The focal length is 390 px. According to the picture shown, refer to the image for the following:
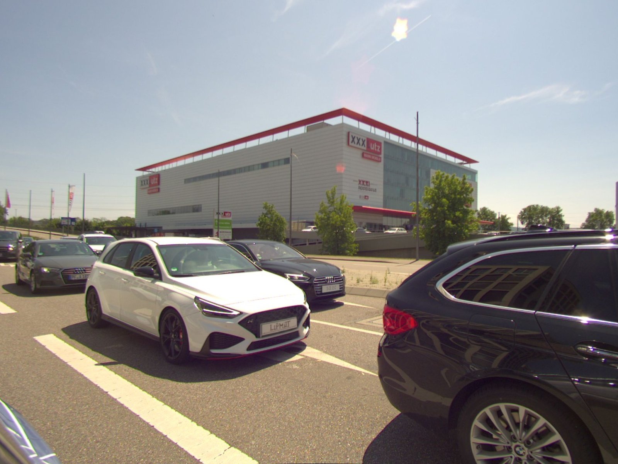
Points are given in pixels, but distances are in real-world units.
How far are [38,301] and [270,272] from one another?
6.62m

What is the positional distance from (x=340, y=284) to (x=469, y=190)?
92.6 feet

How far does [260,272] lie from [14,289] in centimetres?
975

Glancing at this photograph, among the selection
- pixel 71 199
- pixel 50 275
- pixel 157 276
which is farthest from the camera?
pixel 71 199

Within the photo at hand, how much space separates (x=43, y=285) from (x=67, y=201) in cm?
7718

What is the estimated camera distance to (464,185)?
33.0 meters

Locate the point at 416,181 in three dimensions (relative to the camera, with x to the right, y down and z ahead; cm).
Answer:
(859, -388, 3029)

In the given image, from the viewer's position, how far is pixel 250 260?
598cm

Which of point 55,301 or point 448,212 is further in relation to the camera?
point 448,212

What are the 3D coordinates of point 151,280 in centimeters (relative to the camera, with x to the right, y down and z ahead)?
(-199, 59, 495)

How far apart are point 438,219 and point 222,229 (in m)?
33.2

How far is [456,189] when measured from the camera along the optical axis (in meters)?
33.6

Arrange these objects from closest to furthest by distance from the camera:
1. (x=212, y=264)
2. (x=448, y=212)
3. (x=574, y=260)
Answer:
1. (x=574, y=260)
2. (x=212, y=264)
3. (x=448, y=212)

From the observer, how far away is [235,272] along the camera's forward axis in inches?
209

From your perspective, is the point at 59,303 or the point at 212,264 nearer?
the point at 212,264

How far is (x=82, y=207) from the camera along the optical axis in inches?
2451

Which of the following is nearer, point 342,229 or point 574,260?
point 574,260

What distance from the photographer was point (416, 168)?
30.3 metres

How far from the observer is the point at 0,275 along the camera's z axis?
1597 cm

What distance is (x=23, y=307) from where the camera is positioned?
330 inches

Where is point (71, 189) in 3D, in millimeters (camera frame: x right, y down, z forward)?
(-45704, -7909, 75843)

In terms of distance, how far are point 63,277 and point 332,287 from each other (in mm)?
7120

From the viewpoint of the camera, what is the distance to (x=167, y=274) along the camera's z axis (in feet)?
16.1
